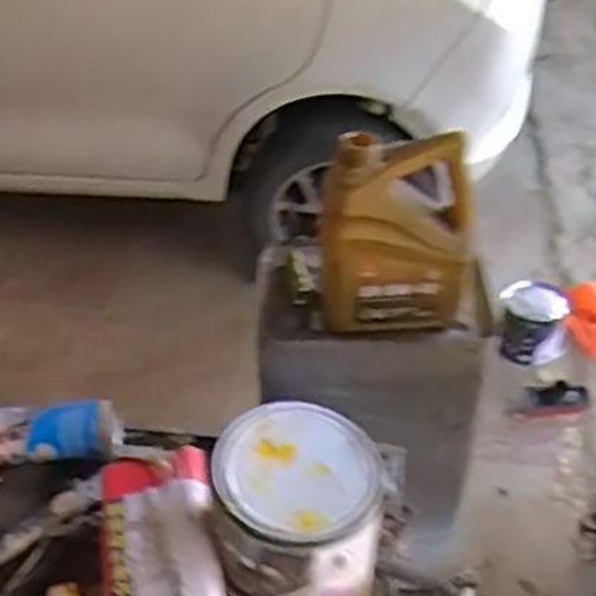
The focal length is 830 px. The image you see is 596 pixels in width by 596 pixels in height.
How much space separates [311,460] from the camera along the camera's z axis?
736 mm

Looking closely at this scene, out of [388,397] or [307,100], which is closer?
[388,397]

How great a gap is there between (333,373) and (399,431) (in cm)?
14.0

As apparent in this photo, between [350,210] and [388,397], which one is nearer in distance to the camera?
[350,210]

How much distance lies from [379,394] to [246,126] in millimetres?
1017

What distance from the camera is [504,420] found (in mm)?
1959

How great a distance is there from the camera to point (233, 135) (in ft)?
6.745

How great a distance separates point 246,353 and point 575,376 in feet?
2.582

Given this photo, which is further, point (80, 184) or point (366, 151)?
point (80, 184)

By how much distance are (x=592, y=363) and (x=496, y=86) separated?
0.699 meters

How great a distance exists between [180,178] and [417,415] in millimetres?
1141

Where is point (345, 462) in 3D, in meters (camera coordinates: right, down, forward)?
(0.041, 0.145, 0.728)

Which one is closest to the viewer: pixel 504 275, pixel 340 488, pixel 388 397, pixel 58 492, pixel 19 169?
pixel 340 488

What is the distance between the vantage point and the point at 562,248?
7.902ft

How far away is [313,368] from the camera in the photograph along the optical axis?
121.1 cm

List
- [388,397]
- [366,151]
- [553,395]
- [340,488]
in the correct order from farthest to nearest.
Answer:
[553,395]
[388,397]
[366,151]
[340,488]

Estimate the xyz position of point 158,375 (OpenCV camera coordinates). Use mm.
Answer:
(-350, 194, 2068)

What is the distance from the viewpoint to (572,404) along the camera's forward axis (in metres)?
1.912

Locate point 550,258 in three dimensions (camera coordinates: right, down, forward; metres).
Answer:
(0.730, -0.115, 2.413)

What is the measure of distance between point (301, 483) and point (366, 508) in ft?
0.213

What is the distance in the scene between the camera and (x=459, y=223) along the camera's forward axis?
114.3cm

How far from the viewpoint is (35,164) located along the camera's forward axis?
2165 millimetres

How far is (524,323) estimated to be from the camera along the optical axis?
1.987 metres
